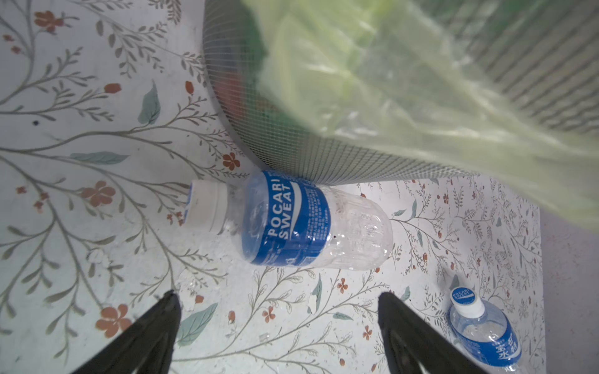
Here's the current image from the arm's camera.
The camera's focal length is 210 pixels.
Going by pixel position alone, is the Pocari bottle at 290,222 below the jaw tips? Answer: no
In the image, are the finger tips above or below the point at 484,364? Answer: above
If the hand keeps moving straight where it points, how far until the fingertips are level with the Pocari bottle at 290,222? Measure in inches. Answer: 1.5 in
